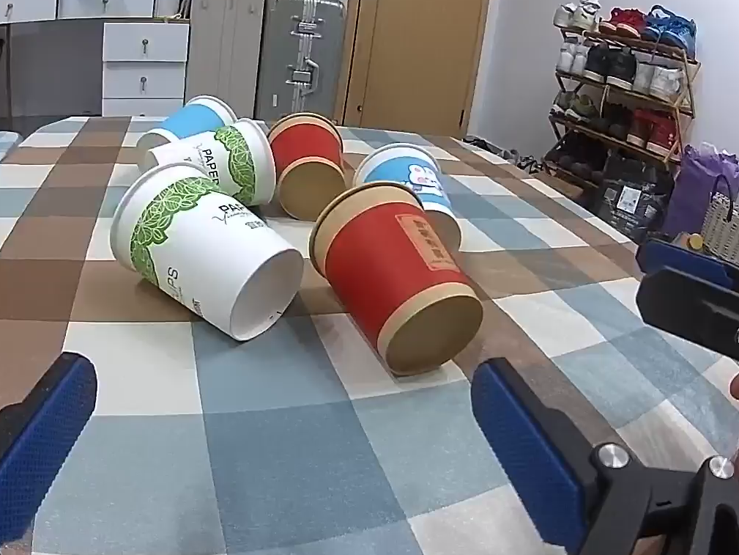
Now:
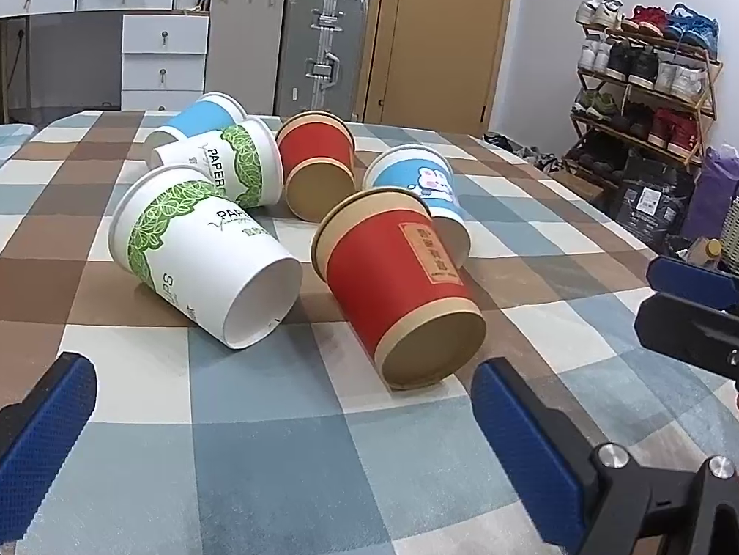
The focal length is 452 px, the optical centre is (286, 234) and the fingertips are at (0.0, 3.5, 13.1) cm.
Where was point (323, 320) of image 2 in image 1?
[322, 312]
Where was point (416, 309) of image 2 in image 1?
[416, 294]
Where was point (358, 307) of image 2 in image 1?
[358, 297]
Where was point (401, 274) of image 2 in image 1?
[400, 263]
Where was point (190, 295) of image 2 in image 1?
[195, 289]
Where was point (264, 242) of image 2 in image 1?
[267, 234]
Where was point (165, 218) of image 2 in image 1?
[169, 213]
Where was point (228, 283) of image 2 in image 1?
[233, 275]
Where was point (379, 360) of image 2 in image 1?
[381, 347]
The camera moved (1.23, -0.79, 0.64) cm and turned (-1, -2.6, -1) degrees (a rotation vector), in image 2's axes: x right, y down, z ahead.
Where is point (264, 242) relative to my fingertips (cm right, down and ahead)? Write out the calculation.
Same point in image 1: (267, 234)
Lens distortion: small
With the camera's turn undone = (267, 234) rotated by (1, 2.6, 1) degrees = (288, 226)
Shift in x = 288 - 264 = 24 px
Pixels from centre = 288 - 286 = 2 px
Depth = (focal length · move right - pixels from centre · move ahead) / shift = (452 · 1.23 - 2 · 0.64) / 24 = (555.96 - 1.28) / 24 = 554.68 / 24 = 23.1 cm
Right of the camera = (x - centre x) · depth / focal length = (264 - 286) · 23.1 / 452 = -1.1 cm
Down from the camera = (y - centre y) · depth / focal length = (242 - 234) · 23.1 / 452 = 0.4 cm
From the fingertips = (right, down, depth) - fingertips = (-1.1, 0.4, 23.1) - (0.0, 3.5, 13.1) = (-1.1, -3.1, 10.0) cm
Between the fingers? no
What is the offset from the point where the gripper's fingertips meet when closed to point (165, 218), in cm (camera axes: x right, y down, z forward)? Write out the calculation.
Same point in image 1: (169, 213)
Lens distortion: small
With the camera's turn undone = (169, 213) rotated by (1, 2.6, 1) degrees = (191, 204)
Shift in x = 191 - 165 = 26 px
Pixels from centre = 191 - 286 = -95 px
Depth = (focal length · move right - pixels from centre · move ahead) / shift = (452 · 1.23 - (-95) · 0.64) / 26 = (555.96 - (-60.8)) / 26 = 616.76 / 26 = 23.7 cm
Right of the camera ≈ -6.5 cm
Down from the camera ≈ -0.9 cm
From the fingertips = (right, down, depth) - fingertips = (-6.5, -0.9, 23.7) - (0.0, 3.5, 13.1) = (-6.5, -4.4, 10.6) cm
Between the fingers? no
